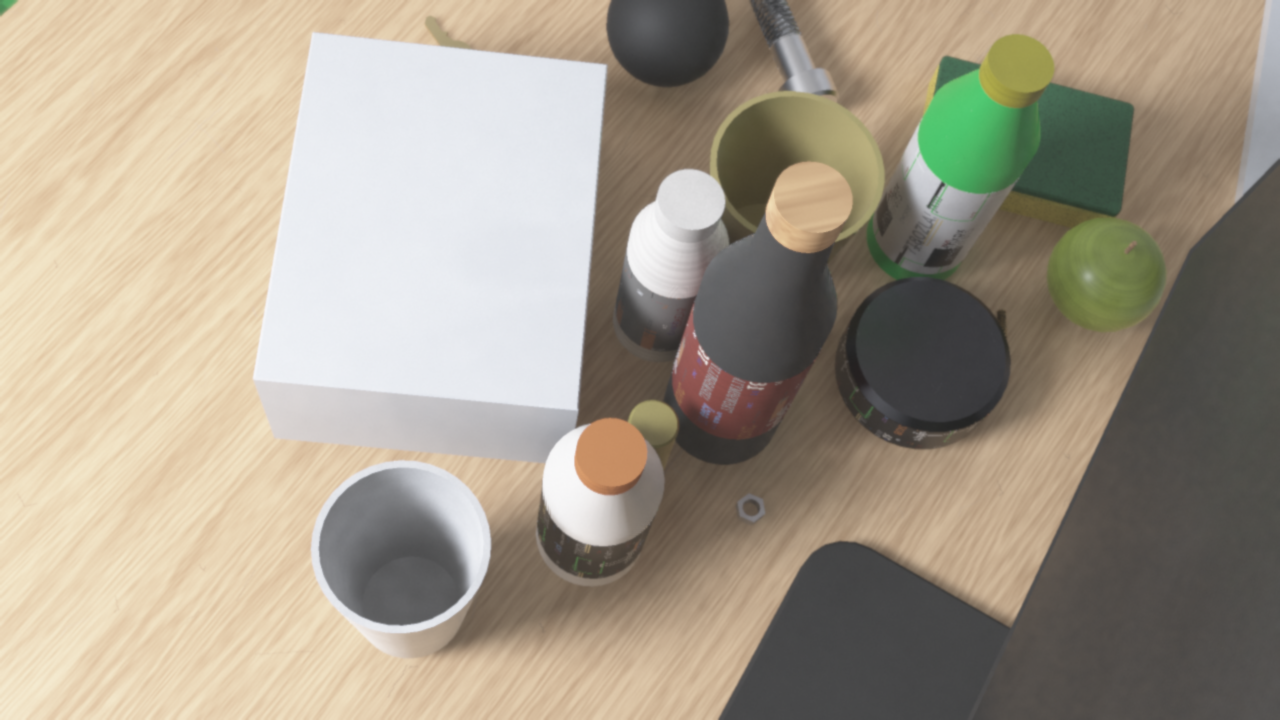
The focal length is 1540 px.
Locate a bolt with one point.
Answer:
(791, 50)

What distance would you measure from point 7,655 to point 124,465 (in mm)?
102

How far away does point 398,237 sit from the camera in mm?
718

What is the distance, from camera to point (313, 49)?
75.1 centimetres

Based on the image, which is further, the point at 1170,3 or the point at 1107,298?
the point at 1170,3

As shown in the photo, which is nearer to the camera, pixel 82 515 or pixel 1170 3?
pixel 82 515

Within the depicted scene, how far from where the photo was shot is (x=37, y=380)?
75.9cm

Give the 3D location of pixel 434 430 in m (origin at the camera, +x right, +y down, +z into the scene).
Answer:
(-0.098, 0.034, 0.733)

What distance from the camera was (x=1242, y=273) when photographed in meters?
0.581

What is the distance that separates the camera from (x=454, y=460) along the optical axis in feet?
2.511

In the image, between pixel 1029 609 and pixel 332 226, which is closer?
pixel 1029 609

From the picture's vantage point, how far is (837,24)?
88.6 cm

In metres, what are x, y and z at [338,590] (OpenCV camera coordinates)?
(-0.129, 0.099, 0.662)

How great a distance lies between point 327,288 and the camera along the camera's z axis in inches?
27.74

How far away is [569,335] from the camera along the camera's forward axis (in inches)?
27.87

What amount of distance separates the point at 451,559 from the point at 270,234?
8.10 inches

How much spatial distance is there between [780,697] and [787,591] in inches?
2.07

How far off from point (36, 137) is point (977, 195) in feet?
1.589

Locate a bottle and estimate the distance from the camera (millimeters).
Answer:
[668, 264], 700 millimeters
